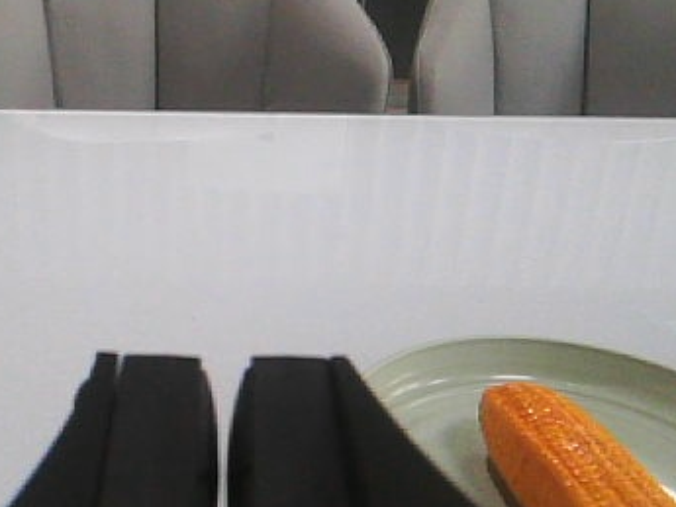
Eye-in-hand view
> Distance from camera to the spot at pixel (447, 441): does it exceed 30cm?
yep
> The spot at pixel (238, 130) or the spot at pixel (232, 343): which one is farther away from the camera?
the spot at pixel (238, 130)
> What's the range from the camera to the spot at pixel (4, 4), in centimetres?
99.0cm
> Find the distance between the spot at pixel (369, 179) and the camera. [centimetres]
74.5cm
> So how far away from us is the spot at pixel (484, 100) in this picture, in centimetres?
117.0cm
